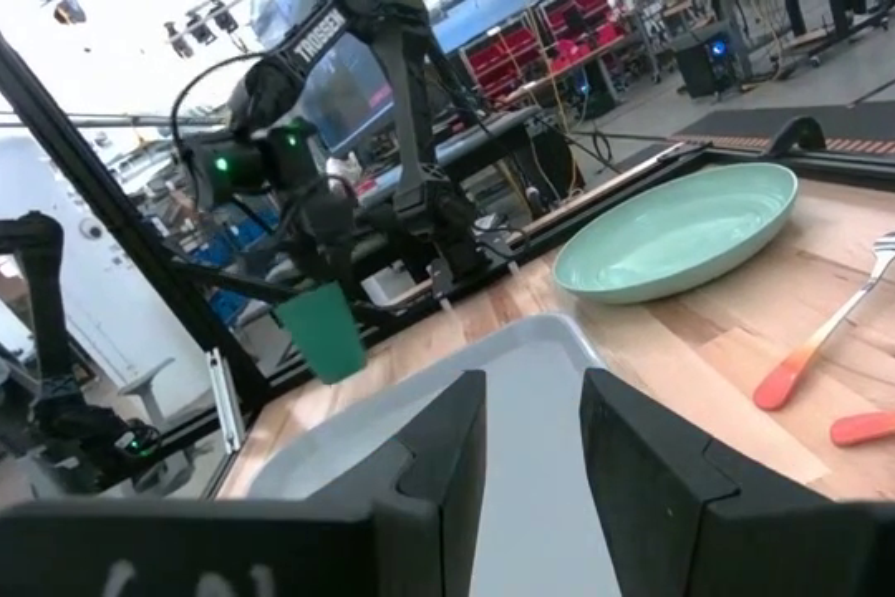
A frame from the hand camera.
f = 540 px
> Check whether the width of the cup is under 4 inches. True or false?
True.
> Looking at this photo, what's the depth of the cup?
26.8 inches.
